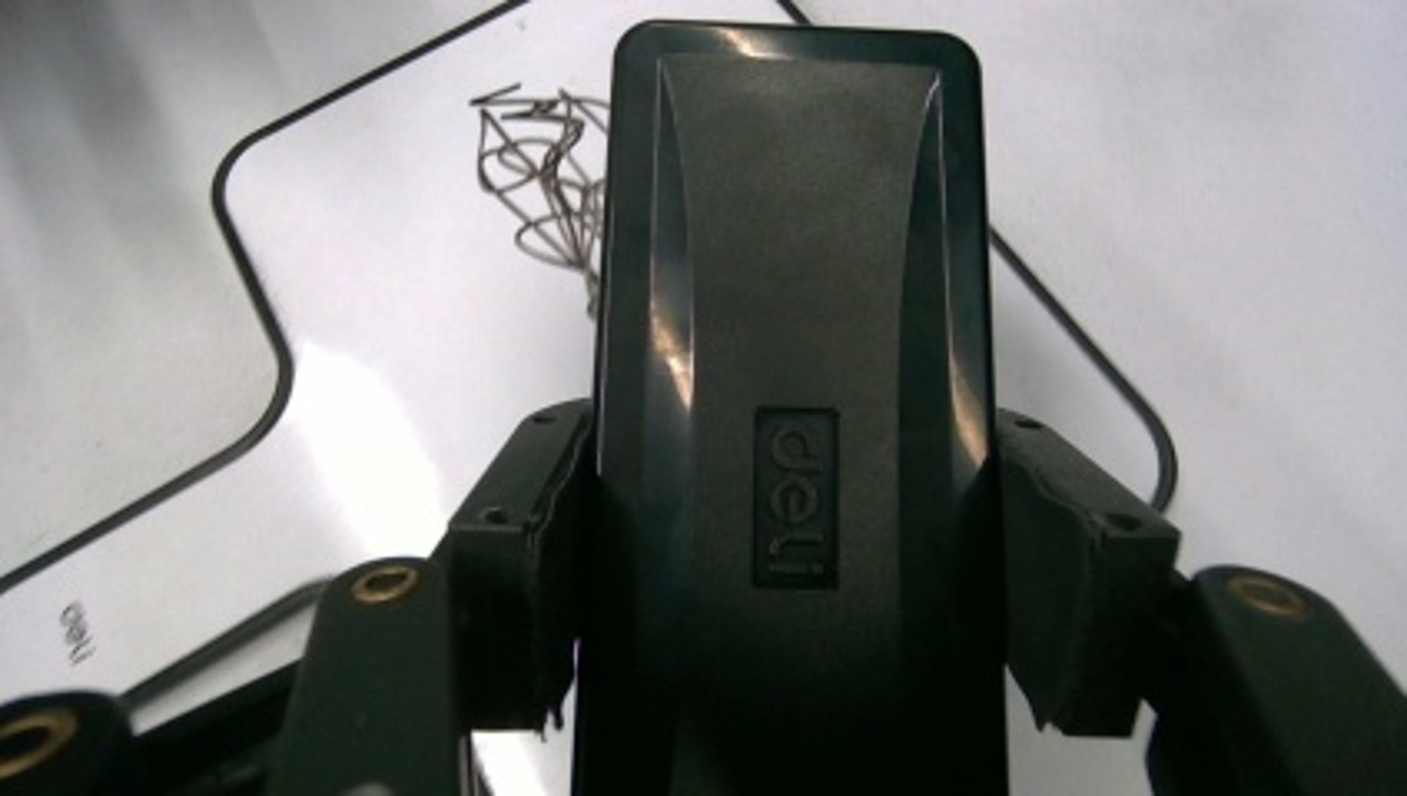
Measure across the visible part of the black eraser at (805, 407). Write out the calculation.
Actual size ≈ 4.1 cm
Edges: (598, 407), (987, 407)
Apparent size = 987 - 598 = 389 px
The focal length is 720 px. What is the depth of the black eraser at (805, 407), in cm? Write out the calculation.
Distance = focal length × actual size / apparent size = 720 × 4.1 / 389 = 7.6 cm
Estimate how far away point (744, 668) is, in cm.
6.9
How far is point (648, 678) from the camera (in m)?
0.070
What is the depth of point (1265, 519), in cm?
15.1
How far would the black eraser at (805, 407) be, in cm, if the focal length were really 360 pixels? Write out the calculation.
Distance = focal length × actual size / apparent size = 360 × 4.1 / 389 = 3.8 cm
